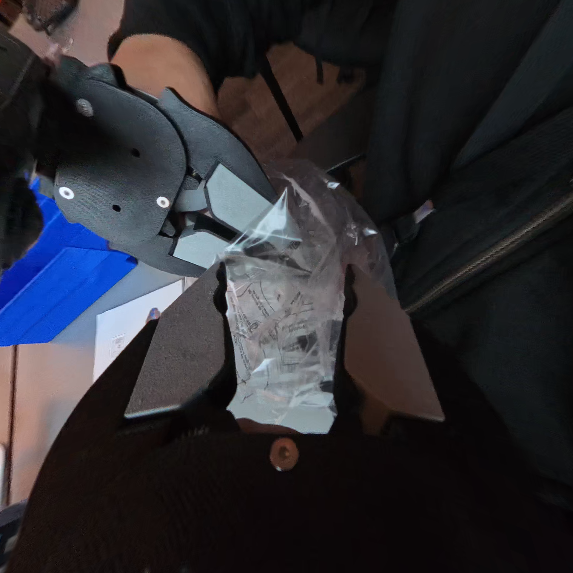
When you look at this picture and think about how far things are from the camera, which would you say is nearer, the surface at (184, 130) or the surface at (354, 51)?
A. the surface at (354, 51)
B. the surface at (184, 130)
B
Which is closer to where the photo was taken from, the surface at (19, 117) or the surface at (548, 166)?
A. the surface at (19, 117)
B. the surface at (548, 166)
A
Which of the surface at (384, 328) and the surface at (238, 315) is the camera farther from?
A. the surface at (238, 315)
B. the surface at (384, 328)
A
